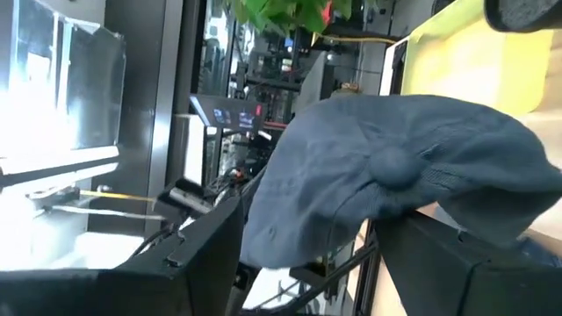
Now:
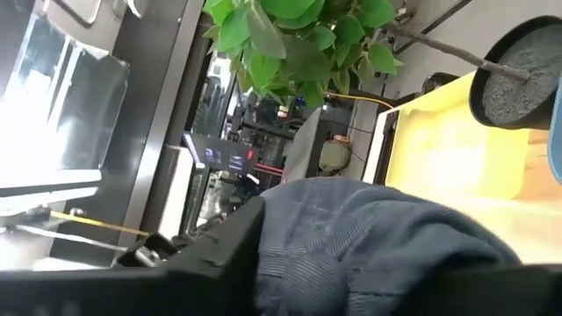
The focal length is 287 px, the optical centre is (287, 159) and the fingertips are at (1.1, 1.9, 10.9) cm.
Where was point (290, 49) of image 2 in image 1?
out of view
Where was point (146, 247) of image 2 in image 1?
[177, 187]
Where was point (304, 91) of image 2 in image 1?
[303, 15]
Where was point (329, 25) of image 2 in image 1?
out of view
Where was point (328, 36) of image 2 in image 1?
out of view
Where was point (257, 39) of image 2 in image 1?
out of view
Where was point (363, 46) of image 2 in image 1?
out of view
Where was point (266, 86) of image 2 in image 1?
[263, 12]
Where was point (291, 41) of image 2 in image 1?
out of view
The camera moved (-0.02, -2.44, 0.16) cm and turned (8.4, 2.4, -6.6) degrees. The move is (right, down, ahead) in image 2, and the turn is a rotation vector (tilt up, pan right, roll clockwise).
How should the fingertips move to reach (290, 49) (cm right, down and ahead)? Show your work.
Same point in image 1: out of view, so can't triangulate
Estimated depth: about 21.6 cm
Right of the camera = (x - centre x) * depth / focal length = (290 - 287) * 21.6 / 287 = 0.2 cm
Down from the camera = (y - centre y) * depth / focal length = (49 - 159) * 21.6 / 287 = -8.3 cm
From the fingertips = (right, down, depth) - fingertips = (0.2, -8.3, 21.6) - (1.1, 1.9, 10.9) = (-0.9, -10.2, 10.7) cm
Between the fingers? no
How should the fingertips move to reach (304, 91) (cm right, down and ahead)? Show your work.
Same point in image 1: (303, 15)
Lens distortion: small
Corrected for the turn = (303, 15) rotated by (-8.4, -2.4, 6.6) degrees = (303, 66)
Parallax in y = 66 - 91 = -25 px
Pixels from centre = 66 - 159 = -93 px
Depth = (focal length * move down - pixels from centre * move ahead) / parallax = (287 * (-2.44) - (-93) * 0.16) / (-25) = (-700.28 - (-14.88)) / (-25) = -685.4 / (-25) = 27.4 cm
Right of the camera = (x - centre x) * depth / focal length = (304 - 287) * 27.4 / 287 = 1.6 cm
Down from the camera = (y - centre y) * depth / focal length = (91 - 159) * 27.4 / 287 = -6.5 cm
From the fingertips = (right, down, depth) - fingertips = (1.6, -6.5, 27.4) - (1.1, 1.9, 10.9) = (0.5, -8.4, 16.5) cm
Between the fingers? no
